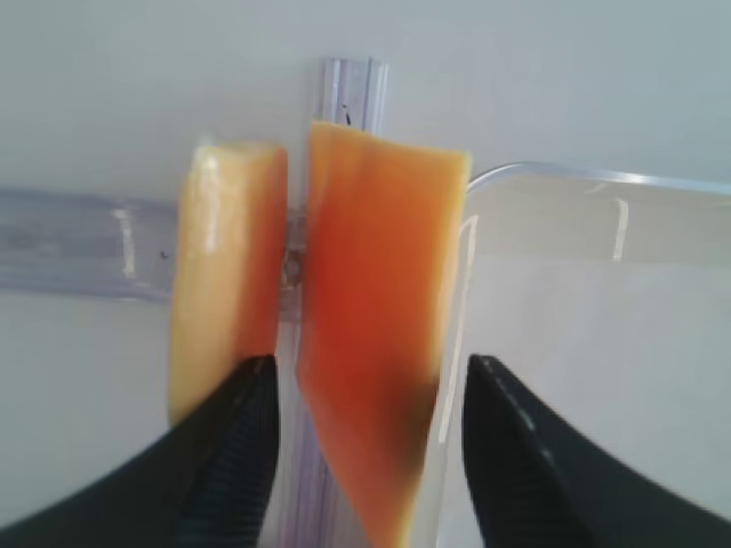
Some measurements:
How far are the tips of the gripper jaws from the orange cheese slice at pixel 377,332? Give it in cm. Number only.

1.1

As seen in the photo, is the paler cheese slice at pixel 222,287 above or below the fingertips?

above

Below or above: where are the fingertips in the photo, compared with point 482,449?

above

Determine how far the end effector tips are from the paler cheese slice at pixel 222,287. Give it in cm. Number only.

4.2

